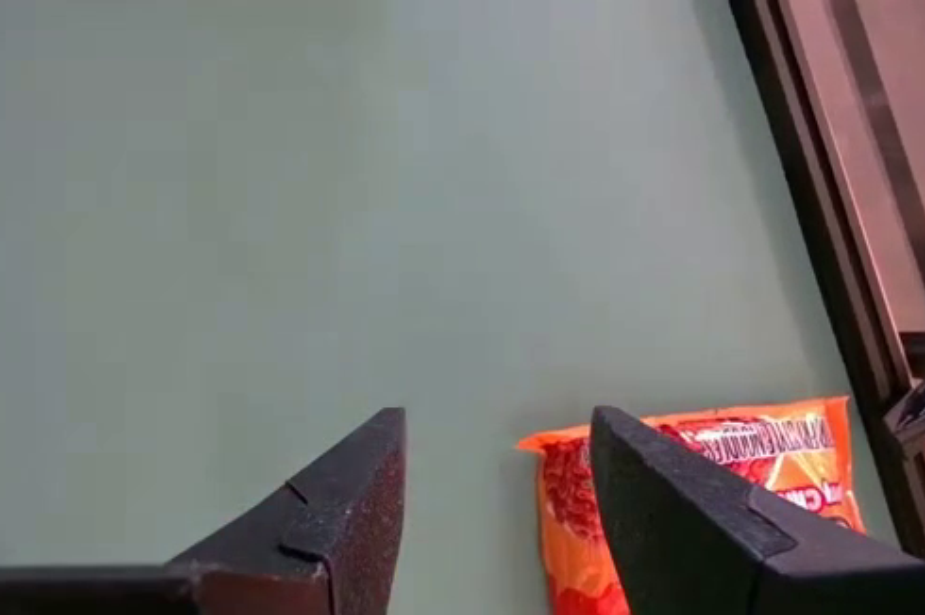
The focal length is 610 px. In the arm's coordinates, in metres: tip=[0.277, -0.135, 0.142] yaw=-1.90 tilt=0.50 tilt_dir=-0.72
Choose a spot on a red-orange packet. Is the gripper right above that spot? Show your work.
Red-orange packet: at (778, 453)
Spot straight below the gripper: (409, 422)
Gap right in the image ≈ 0.156 m
Gap up in the image ≈ -0.013 m
Image right, in the arm's axes = (cos(yaw), sin(yaw)) = (cos(-1.90), sin(-1.90)) = (-0.323, -0.946)
Image up, in the arm's axes = (-sin(yaw), cos(yaw)) = (0.946, -0.323)
Move = gap right * image right + gap up * image up = 0.156 * (-0.323, -0.946) + (-0.013) * (0.946, -0.323) = (-0.063, -0.143) m
New position = tip + move = (0.277, -0.135) + (-0.063, -0.143) = (0.214, -0.278) m
Length of the move = sqrt((-0.063)^2 + (-0.143)^2) = 0.156 m
Lined up (within 0.02 m)? 0.156 >= 0.02, so no
